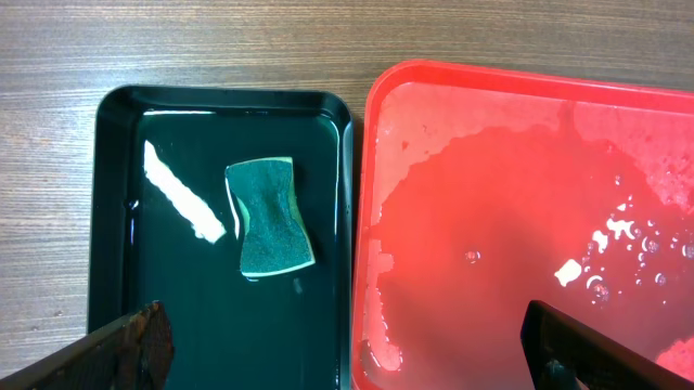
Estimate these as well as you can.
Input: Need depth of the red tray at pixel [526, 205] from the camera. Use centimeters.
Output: 31.8 centimeters.
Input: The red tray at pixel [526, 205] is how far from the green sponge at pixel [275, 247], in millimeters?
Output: 224 millimeters.
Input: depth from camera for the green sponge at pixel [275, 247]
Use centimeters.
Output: 26.9 centimeters.
